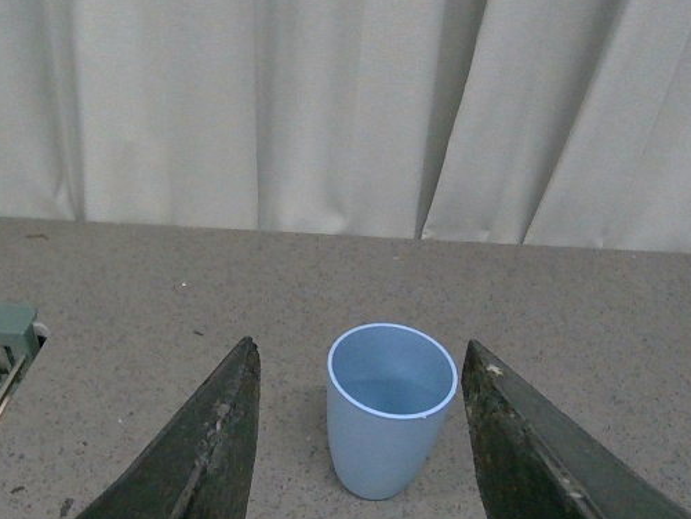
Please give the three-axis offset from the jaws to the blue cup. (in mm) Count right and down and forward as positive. [+37, +171, +141]
